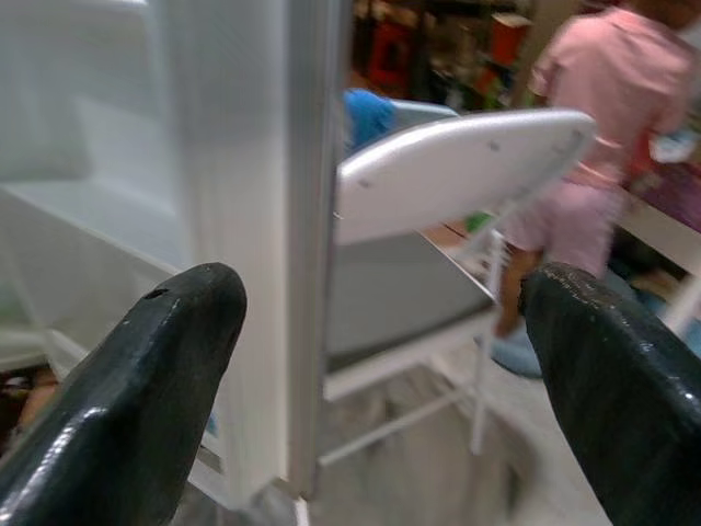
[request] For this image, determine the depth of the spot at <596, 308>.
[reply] 77 mm
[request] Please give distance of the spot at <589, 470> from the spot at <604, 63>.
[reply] 1217 mm
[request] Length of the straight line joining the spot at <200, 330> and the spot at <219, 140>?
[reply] 216 mm
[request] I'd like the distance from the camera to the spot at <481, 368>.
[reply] 856 mm
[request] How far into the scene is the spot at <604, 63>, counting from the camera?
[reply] 1039 mm
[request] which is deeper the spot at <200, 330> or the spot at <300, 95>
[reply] the spot at <300, 95>
